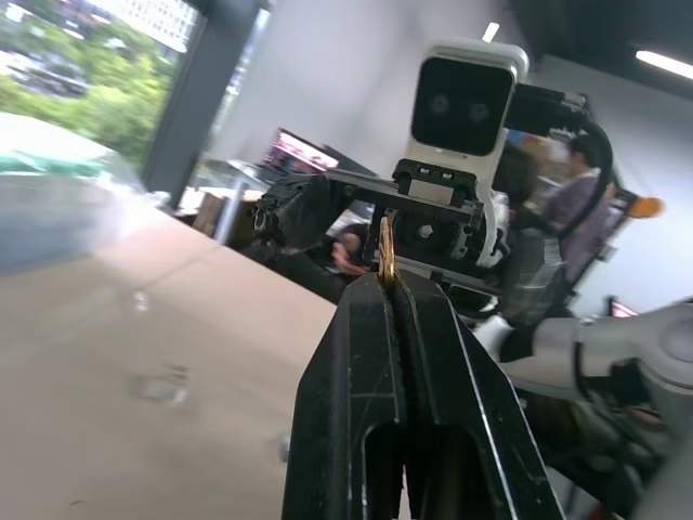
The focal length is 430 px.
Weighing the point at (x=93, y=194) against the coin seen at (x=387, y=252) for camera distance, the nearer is the coin seen at (x=387, y=252).
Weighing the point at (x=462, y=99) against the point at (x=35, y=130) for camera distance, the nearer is the point at (x=462, y=99).
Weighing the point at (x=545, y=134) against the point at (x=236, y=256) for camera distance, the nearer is the point at (x=545, y=134).
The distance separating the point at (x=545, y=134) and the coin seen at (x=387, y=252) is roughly 0.118 metres.
